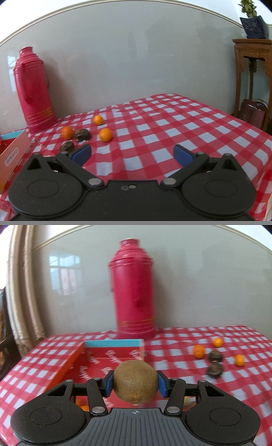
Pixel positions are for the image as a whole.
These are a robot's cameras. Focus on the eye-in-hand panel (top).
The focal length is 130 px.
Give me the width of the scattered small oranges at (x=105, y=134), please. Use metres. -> Side to side, the width of the scattered small oranges at (x=105, y=134) is about 0.032 m.
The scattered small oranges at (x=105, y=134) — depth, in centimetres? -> The range from the camera to the scattered small oranges at (x=105, y=134) is 28.6 cm.
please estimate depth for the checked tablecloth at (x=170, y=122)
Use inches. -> Looking through the camera, the checked tablecloth at (x=170, y=122) is about 13.2 in away.
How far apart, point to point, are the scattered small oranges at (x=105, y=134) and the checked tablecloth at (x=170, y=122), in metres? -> The real-world distance between the scattered small oranges at (x=105, y=134) and the checked tablecloth at (x=170, y=122) is approximately 0.174 m.
